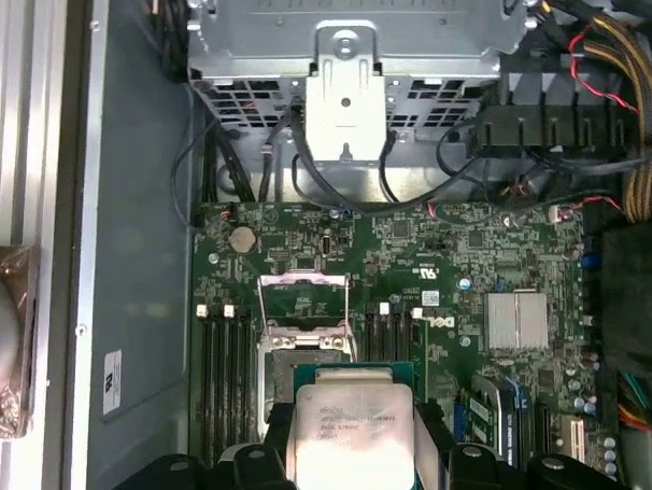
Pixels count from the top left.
Prompt: Estimate the distance that separates the surface at (103,19) and the cpu cover @ (302,301). In cm, please.
Response: ~21.5 cm

Prompt: how far away is the surface at (519,61) from the surface at (391,239)
In cm, please.
Response: ~14.6 cm

Prompt: Pick the nearer of the surface at (103,19) and the cpu cover @ (302,301).
Response: the surface at (103,19)

Prompt: Which is nearest the camera out of the surface at (519,61) and the surface at (358,340)?
Response: the surface at (519,61)

Prompt: Checking: how far is the surface at (463,180) from my camera right now in cm?
Response: ~34.5 cm

